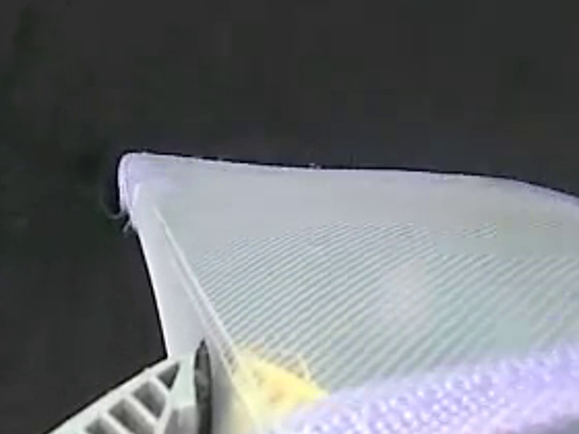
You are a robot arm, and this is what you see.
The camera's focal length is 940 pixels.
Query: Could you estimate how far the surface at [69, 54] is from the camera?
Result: around 0.297m
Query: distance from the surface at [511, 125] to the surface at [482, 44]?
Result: around 0.030m
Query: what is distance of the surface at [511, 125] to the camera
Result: around 0.315m
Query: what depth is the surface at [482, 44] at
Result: around 0.321m
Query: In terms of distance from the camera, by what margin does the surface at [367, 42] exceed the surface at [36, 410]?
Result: around 0.048m
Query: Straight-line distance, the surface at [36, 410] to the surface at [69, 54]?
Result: around 0.110m
